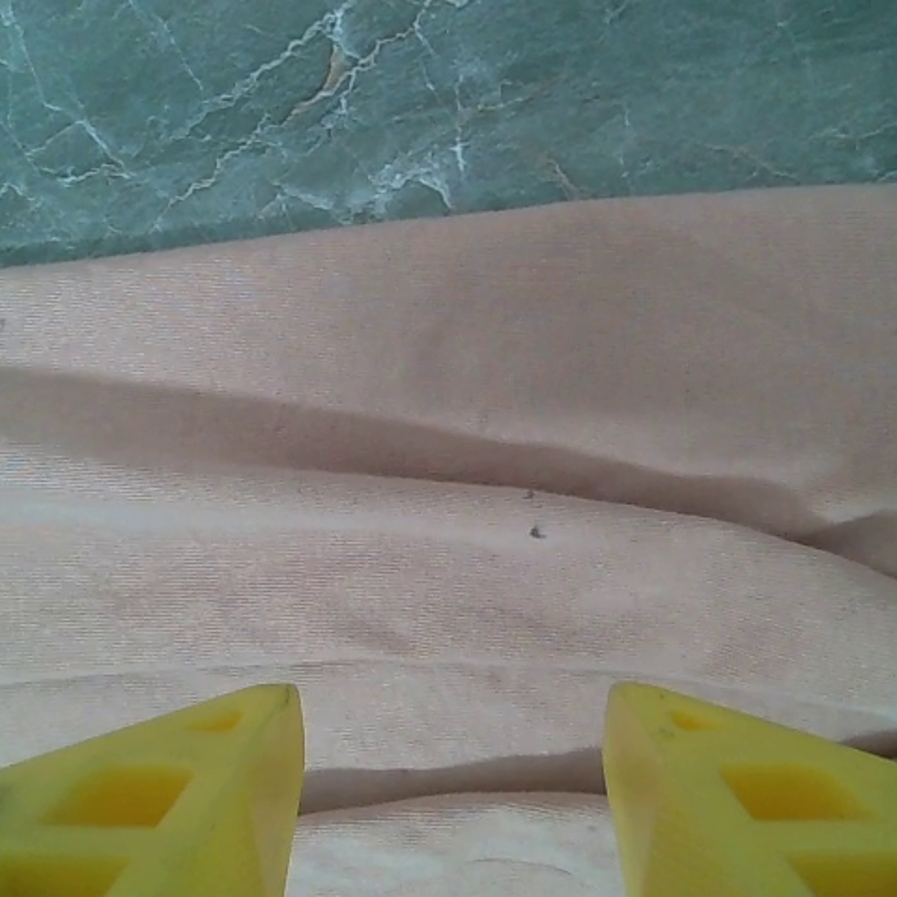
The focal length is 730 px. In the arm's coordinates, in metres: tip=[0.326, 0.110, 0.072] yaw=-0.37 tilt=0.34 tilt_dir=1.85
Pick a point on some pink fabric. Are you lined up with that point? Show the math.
Pink fabric: at (456, 475)
Where the gripper would land: (511, 568)
Error right in the picture ≈ -0.012 m
Error up in the picture ≈ 0.019 m
Picture right, in the arm's axes = (cos(yaw), sin(yaw)) = (cos(-0.37), sin(-0.37)) = (0.932, -0.362)
Picture up, in the arm's axes = (-sin(yaw), cos(yaw)) = (0.362, 0.932)
Move = error right × picture right + error up × picture up = -0.012 × (0.932, -0.362) + 0.019 × (0.362, 0.932) = (-0.004, 0.022) m
Target = tip + move = (0.326, 0.110) + (-0.004, 0.022) = (0.322, 0.132) m
Length of the move = √((-0.004)² + 0.022²) = 0.022 m
Lined up (within 0.02 m)? 0.022 ≥ 0.02, so no
